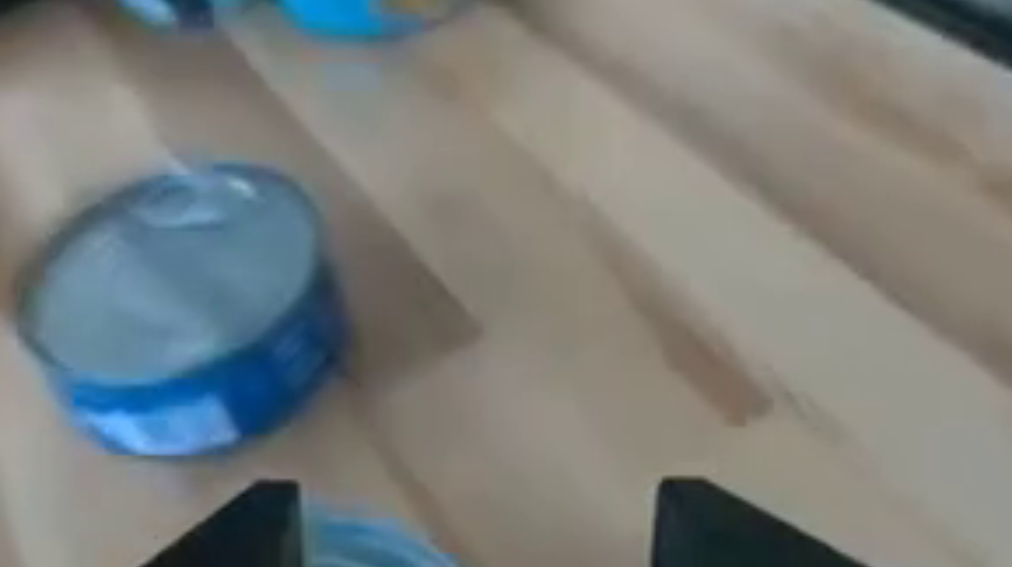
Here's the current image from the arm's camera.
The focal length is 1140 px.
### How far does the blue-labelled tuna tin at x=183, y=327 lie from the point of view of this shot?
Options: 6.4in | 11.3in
11.3in

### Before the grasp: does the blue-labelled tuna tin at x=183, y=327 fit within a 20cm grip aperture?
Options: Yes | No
Yes

